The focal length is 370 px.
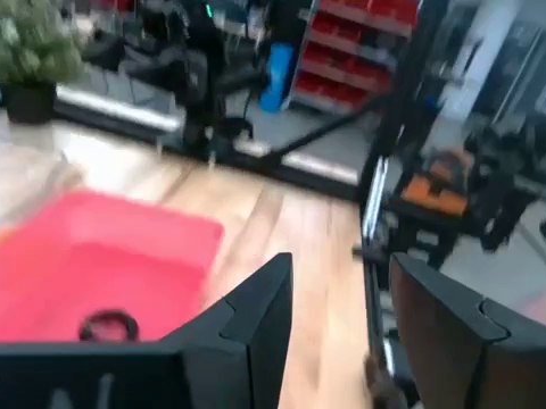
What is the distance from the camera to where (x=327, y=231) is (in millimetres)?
656

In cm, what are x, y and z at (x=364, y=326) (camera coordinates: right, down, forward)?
(12.0, 16.0, 46.9)

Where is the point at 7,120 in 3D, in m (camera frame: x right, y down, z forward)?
(-0.486, -0.154, 0.725)

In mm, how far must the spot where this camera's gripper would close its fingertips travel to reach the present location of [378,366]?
344

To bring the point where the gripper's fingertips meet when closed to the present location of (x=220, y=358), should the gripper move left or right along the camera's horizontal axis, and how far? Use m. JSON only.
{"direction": "left", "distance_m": 0.028}

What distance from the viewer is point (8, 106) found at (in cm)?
71.2

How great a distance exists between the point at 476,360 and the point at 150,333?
383mm

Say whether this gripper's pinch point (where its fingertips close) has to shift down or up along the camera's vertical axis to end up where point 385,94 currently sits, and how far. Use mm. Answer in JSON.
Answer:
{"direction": "up", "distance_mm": 217}

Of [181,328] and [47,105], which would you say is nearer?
[181,328]

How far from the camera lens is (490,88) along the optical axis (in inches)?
137.53

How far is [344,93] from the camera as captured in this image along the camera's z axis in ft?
13.050

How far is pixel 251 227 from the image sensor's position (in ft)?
1.995

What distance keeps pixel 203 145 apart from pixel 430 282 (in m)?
0.734

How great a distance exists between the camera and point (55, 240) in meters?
0.452

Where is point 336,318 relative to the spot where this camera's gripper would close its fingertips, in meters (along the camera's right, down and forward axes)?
(0.061, 0.128, 0.363)

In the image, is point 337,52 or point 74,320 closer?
point 74,320

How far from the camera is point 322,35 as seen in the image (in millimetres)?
3880

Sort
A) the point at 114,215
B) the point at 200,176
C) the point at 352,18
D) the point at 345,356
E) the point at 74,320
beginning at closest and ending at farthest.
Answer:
the point at 74,320, the point at 345,356, the point at 114,215, the point at 200,176, the point at 352,18

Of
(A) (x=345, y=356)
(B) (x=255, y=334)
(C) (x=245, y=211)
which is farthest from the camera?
(C) (x=245, y=211)

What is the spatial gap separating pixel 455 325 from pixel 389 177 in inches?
26.75

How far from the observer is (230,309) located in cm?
7.2

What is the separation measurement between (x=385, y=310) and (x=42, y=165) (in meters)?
0.576

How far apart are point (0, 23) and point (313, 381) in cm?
70.0

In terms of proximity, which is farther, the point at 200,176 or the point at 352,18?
the point at 352,18

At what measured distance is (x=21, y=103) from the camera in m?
0.702

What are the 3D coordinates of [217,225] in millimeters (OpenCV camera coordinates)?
(-66, 26, 462)

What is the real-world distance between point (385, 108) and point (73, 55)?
0.564 metres
